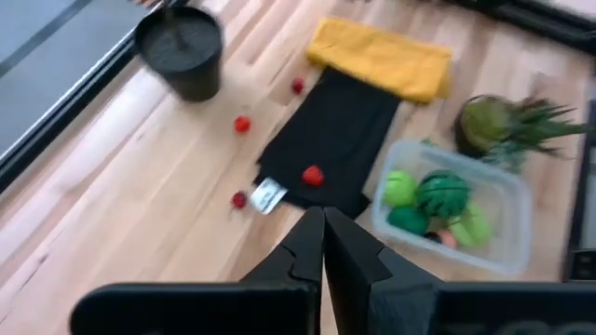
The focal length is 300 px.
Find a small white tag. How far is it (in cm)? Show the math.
Position in the image: (268, 196)
Edges: (256, 208), (277, 183)
Size in pixels = sqrt((277 - 256)^2 + (208 - 183)^2) = 33 px
Actual size: about 4.5 cm
Depth = focal length * actual size / size in pixels = 300 * 4.5 / 33 = 40.9 cm
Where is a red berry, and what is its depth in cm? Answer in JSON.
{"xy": [314, 174], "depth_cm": 42.1}
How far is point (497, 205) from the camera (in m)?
0.390
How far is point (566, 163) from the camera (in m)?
0.472
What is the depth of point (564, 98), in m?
0.523
